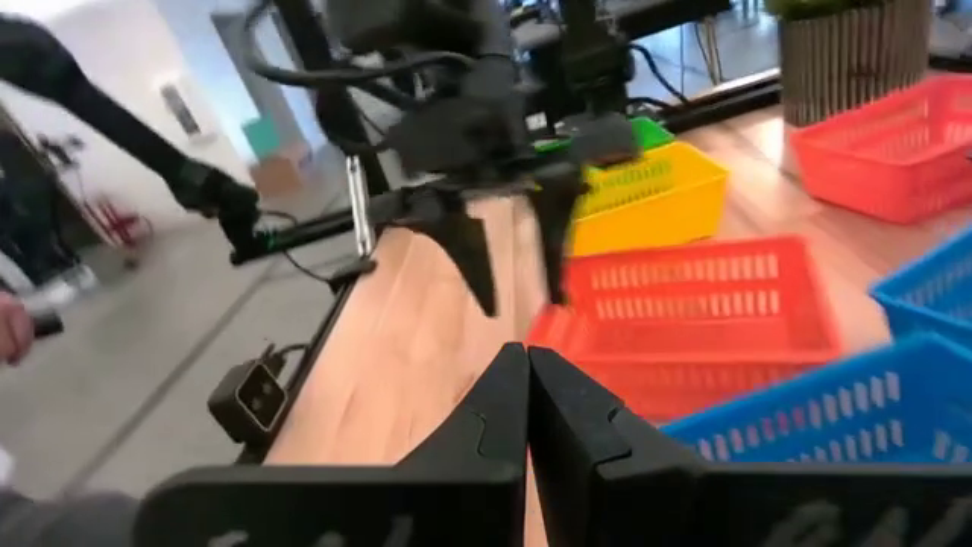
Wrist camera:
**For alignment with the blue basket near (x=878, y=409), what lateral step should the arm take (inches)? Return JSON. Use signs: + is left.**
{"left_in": -5.6}

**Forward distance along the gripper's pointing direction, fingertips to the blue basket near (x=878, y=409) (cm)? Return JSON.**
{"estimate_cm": 6.4}

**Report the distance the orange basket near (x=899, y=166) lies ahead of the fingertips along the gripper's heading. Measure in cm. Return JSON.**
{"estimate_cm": 23.9}

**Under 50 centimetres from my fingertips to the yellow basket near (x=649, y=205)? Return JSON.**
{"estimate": true}

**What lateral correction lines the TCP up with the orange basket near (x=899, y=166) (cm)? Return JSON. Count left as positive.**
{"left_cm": -26.6}

